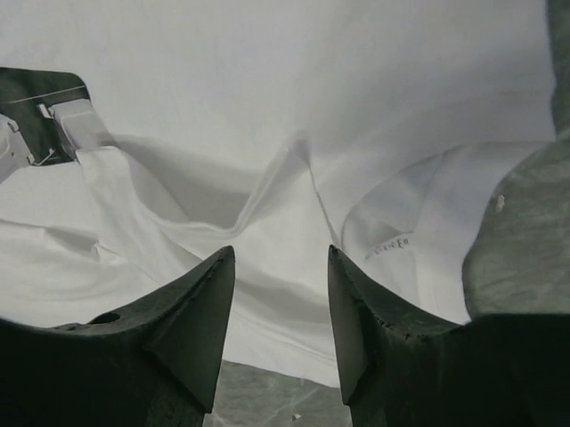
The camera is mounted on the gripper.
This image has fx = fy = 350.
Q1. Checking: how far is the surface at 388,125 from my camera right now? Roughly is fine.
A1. 18cm.

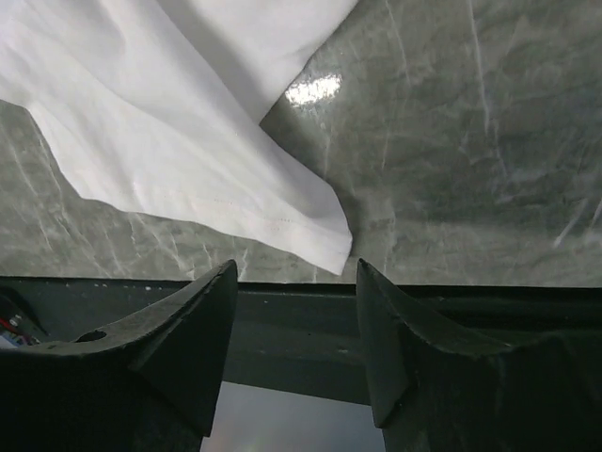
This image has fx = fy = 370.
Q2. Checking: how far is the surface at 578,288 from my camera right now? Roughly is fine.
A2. 16cm.

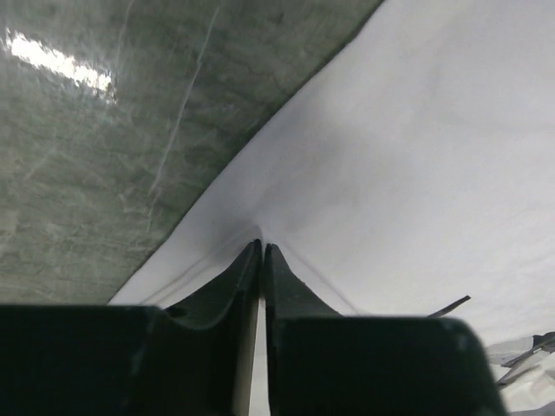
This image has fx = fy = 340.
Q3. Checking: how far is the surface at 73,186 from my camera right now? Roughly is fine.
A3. 12cm.

